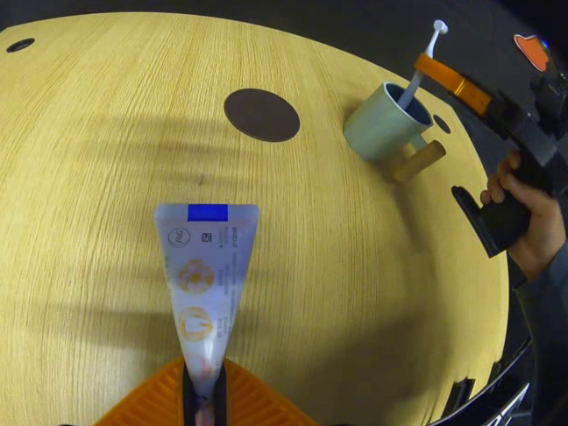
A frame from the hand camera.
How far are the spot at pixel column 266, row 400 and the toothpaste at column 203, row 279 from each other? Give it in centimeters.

approx. 6.0 cm

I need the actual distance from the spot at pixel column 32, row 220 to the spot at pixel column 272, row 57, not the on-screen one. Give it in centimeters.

approx. 36.4 cm

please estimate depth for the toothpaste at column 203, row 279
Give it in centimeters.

approx. 9.3 cm

